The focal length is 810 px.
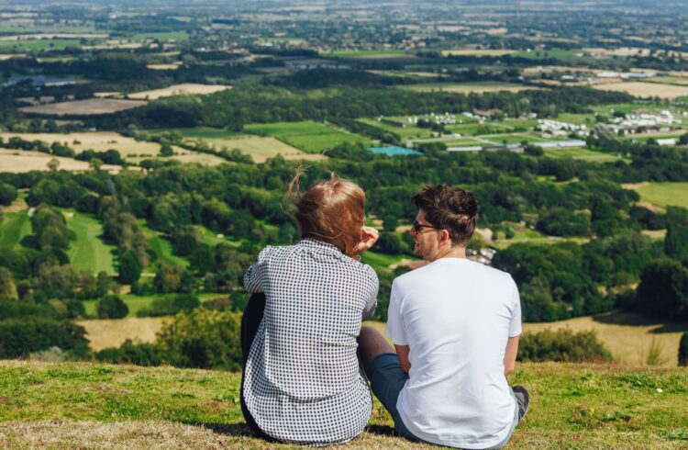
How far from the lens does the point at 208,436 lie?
7141 millimetres

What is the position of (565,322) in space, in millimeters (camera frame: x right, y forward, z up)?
(11319, 41438, -4991)

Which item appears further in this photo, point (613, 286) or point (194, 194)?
point (194, 194)

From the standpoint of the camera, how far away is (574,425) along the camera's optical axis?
1000cm

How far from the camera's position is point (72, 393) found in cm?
1095

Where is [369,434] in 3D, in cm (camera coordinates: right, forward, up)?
(22, 706, -182)

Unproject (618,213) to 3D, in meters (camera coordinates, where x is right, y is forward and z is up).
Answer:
(23.52, 69.44, 0.98)

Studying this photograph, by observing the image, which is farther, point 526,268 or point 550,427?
point 526,268

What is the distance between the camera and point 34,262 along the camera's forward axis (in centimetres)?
5119

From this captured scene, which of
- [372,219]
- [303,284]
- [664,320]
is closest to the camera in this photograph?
[303,284]

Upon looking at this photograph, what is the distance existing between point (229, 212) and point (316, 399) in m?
60.5

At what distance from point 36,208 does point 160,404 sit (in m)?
58.9

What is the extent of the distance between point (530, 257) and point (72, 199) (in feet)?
126

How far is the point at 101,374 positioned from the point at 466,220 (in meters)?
8.44

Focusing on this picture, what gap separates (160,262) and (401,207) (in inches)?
922

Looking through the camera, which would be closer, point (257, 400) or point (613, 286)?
point (257, 400)

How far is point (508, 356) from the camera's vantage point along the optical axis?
271 inches

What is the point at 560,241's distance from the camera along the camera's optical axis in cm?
6262

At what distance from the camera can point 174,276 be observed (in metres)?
47.4

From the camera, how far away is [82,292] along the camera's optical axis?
4628cm

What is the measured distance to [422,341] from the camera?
6.38 m

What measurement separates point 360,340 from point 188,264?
153 feet

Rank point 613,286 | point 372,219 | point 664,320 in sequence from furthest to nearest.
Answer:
point 372,219 > point 613,286 > point 664,320
